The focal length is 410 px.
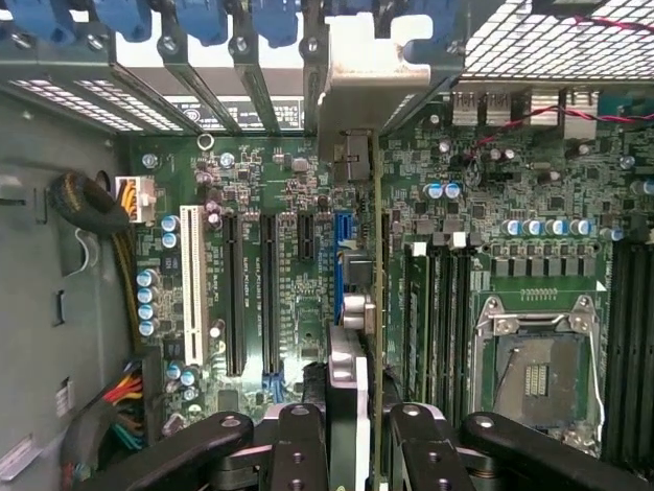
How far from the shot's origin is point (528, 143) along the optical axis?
231 millimetres

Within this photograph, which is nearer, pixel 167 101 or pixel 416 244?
pixel 167 101

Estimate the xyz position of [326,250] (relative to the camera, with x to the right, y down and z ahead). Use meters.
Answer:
(0.000, 0.003, 0.230)

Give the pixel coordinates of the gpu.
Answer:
(357, 307)

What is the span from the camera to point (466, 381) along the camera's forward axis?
238mm

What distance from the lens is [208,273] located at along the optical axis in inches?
8.91

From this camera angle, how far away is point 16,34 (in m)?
0.112

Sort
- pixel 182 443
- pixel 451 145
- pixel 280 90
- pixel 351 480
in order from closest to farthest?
pixel 182 443, pixel 351 480, pixel 280 90, pixel 451 145

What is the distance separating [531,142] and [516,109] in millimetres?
27

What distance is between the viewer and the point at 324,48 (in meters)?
0.118

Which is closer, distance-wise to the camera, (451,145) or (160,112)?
(160,112)

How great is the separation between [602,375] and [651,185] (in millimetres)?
114

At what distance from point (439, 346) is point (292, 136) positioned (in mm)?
144

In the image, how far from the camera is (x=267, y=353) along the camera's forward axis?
9.10 inches

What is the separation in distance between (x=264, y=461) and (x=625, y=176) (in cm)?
25.1

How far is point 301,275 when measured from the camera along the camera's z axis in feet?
0.755

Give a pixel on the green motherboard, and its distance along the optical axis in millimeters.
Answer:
(284, 181), 226 millimeters

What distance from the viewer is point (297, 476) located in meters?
0.076

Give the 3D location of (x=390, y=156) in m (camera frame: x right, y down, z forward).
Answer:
(0.035, -0.049, 0.228)
